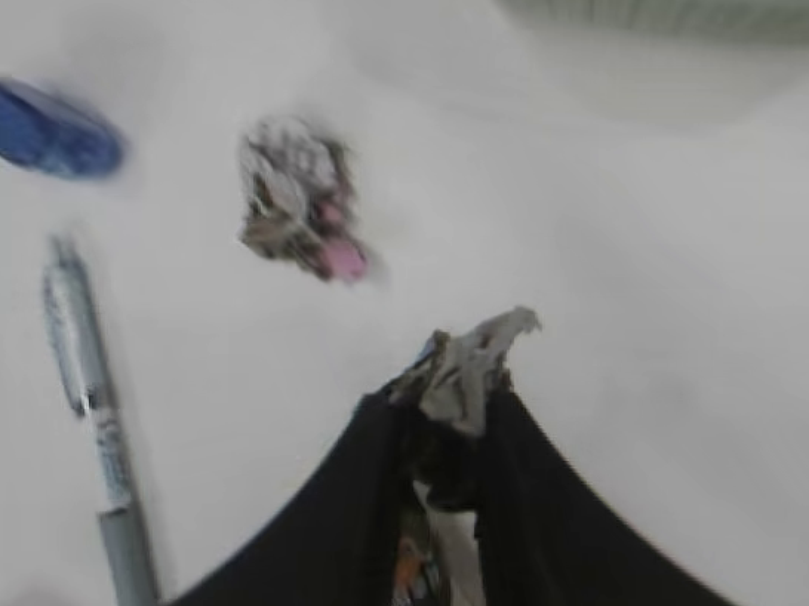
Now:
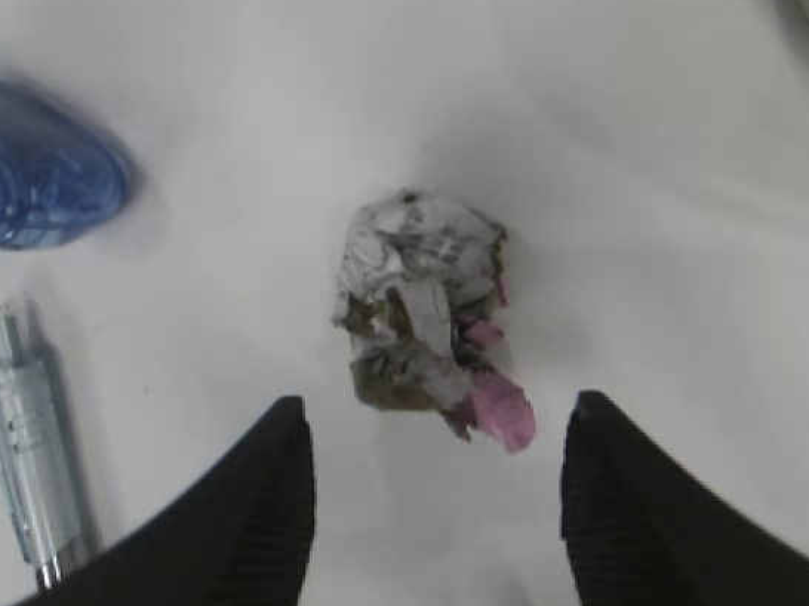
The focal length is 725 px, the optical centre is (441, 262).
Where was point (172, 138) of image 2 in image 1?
[146, 121]
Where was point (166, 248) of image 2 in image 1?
[146, 189]
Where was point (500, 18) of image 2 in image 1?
[329, 22]
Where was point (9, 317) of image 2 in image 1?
[56, 240]
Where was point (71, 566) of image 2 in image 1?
[94, 402]
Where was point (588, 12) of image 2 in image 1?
[382, 10]
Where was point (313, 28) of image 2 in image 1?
[222, 44]
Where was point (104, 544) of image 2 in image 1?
[117, 394]
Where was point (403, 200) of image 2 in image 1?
[264, 125]
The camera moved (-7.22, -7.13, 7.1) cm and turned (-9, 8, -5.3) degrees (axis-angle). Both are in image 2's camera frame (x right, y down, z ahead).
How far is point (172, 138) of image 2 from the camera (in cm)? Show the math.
Same point in image 1: (146, 121)
Lens distortion: small
Corrected for the turn = (146, 121) rotated by (9, -8, 5.3) degrees = (23, -53)
Parallax in y = -53 − 138 = -191 px
Pixels from centre = -53 − 262 = -315 px
Depth = (focal length × move down − pixels from centre × move ahead) ÷ parallax = (725 × (-7.13) − (-315) × 7.1) ÷ (-191) = (-5169.25 − (-2236.5)) ÷ (-191) = -2932.75 ÷ (-191) = 15.4 cm
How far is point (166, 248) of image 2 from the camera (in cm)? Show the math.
Same point in image 1: (146, 189)
Lens distortion: small
Corrected for the turn = (146, 189) rotated by (9, -8, 5.3) degrees = (22, 26)
Parallax in y = 26 − 248 = -222 px
Pixels from centre = 26 − 262 = -236 px
Depth = (focal length × move down − pixels from centre × move ahead) ÷ parallax = (725 × (-7.13) − (-236) × 7.1) ÷ (-222) = (-5169.25 − (-1675.6)) ÷ (-222) = -3493.65 ÷ (-222) = 15.7 cm
